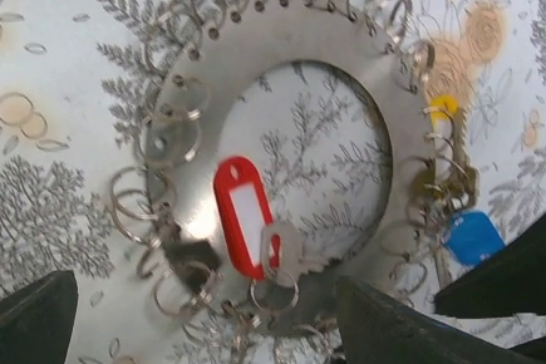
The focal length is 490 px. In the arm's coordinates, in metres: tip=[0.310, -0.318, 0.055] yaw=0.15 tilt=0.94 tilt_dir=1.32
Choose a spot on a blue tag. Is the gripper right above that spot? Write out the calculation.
Blue tag: at (473, 241)
Going straight down, the gripper lands at: (160, 272)
Offset right in the image ≈ 0.156 m
Offset up in the image ≈ 0.009 m
Image right, in the arm's axes = (cos(yaw), sin(yaw)) = (cos(0.15), sin(0.15)) = (0.989, 0.149)
Image up, in the arm's axes = (-sin(yaw), cos(yaw)) = (-0.149, 0.989)
Move = offset right * image right + offset up * image up = 0.156 * (0.989, 0.149) + 0.009 * (-0.149, 0.989) = (0.153, 0.032) m
New position = tip + move = (0.310, -0.318) + (0.153, 0.032) = (0.463, -0.286) m
Distance to move = sqrt(0.153^2 + 0.032^2) = 0.156 m
Lined up (within 0.02 m)? 0.156 >= 0.02, so no
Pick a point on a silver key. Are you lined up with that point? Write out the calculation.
Silver key: at (298, 262)
Going straight down, the gripper lands at: (160, 272)
Offset right in the image ≈ 0.058 m
Offset up in the image ≈ 0.001 m
Image right, in the arm's axes = (cos(yaw), sin(yaw)) = (cos(0.15), sin(0.15)) = (0.989, 0.149)
Image up, in the arm's axes = (-sin(yaw), cos(yaw)) = (-0.149, 0.989)
Move = offset right * image right + offset up * image up = 0.058 * (0.989, 0.149) + 0.001 * (-0.149, 0.989) = (0.057, 0.010) m
New position = tip + move = (0.310, -0.318) + (0.057, 0.010) = (0.367, -0.308) m
Distance to move = sqrt(0.057^2 + 0.010^2) = 0.058 m
Lined up (within 0.02 m)? 0.058 >= 0.02, so no
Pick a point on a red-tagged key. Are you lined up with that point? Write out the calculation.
Red-tagged key: at (245, 210)
Going straight down, the gripper lands at: (160, 272)
Offset right in the image ≈ 0.032 m
Offset up in the image ≈ 0.024 m
Image right, in the arm's axes = (cos(yaw), sin(yaw)) = (cos(0.15), sin(0.15)) = (0.989, 0.149)
Image up, in the arm's axes = (-sin(yaw), cos(yaw)) = (-0.149, 0.989)
Move = offset right * image right + offset up * image up = 0.032 * (0.989, 0.149) + 0.024 * (-0.149, 0.989) = (0.028, 0.029) m
New position = tip + move = (0.310, -0.318) + (0.028, 0.029) = (0.338, -0.289) m
Distance to move = sqrt(0.028^2 + 0.029^2) = 0.040 m
Lined up (within 0.02 m)? 0.040 >= 0.02, so no
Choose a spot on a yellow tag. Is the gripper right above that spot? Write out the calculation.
Yellow tag: at (446, 102)
Going straight down, the gripper lands at: (160, 272)
Offset right in the image ≈ 0.145 m
Offset up in the image ≈ 0.076 m
Image right, in the arm's axes = (cos(yaw), sin(yaw)) = (cos(0.15), sin(0.15)) = (0.989, 0.149)
Image up, in the arm's axes = (-sin(yaw), cos(yaw)) = (-0.149, 0.989)
Move = offset right * image right + offset up * image up = 0.145 * (0.989, 0.149) + 0.076 * (-0.149, 0.989) = (0.132, 0.097) m
New position = tip + move = (0.310, -0.318) + (0.132, 0.097) = (0.442, -0.221) m
Distance to move = sqrt(0.132^2 + 0.097^2) = 0.164 m
Lined up (within 0.02 m)? 0.164 >= 0.02, so no
